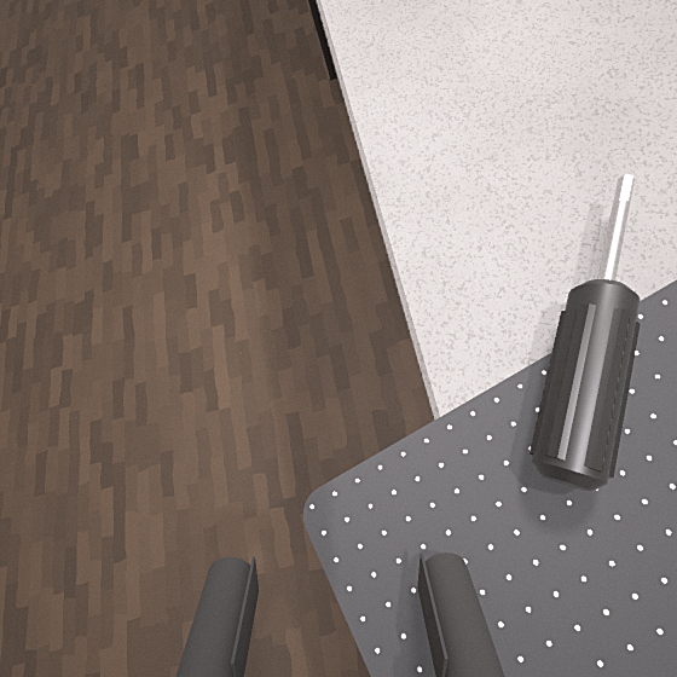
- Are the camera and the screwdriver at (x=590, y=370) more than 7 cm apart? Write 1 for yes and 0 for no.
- 1
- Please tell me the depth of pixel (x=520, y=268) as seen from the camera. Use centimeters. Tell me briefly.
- About 14.6 cm.
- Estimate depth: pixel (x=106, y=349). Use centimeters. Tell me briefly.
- Roughly 123.7 cm from the viewpoint.
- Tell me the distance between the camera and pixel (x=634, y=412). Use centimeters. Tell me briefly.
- Somewhere near 12.2 cm.
